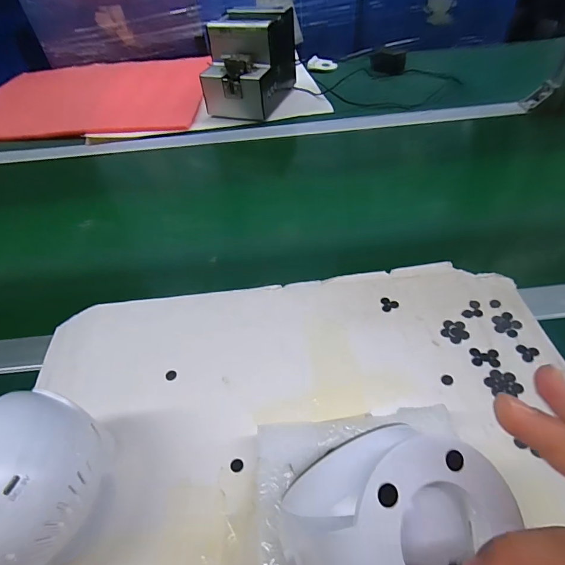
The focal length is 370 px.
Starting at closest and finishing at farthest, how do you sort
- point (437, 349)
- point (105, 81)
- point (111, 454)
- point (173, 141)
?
point (111, 454)
point (437, 349)
point (173, 141)
point (105, 81)

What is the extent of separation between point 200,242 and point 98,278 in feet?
1.348

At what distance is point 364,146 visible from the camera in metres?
1.235

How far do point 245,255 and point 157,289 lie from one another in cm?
41.2

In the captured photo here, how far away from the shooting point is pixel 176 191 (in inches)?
53.36

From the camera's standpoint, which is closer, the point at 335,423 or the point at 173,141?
the point at 335,423

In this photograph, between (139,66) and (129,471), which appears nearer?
(129,471)

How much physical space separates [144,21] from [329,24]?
47.3cm

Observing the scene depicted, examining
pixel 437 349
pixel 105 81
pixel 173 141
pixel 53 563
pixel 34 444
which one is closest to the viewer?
pixel 34 444

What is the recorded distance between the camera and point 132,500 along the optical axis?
28.4cm

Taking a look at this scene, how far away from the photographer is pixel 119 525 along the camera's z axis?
0.273 metres

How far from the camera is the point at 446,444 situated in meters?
0.181

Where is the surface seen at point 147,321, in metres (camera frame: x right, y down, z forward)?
(-0.147, 0.042, 0.400)

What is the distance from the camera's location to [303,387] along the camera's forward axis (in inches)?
13.45

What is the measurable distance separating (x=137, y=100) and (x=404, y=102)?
0.611 meters

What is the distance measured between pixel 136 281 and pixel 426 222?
1.173m

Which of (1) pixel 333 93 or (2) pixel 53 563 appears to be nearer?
(2) pixel 53 563

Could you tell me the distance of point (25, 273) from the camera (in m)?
1.226

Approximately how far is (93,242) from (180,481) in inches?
46.13

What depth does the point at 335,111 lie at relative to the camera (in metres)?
0.741

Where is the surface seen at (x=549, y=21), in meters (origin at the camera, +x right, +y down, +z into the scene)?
(0.791, -0.771, 1.124)

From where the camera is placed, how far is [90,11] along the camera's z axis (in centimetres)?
90.5

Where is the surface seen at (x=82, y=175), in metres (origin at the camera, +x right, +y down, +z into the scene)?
(-0.625, -0.334, 1.159)
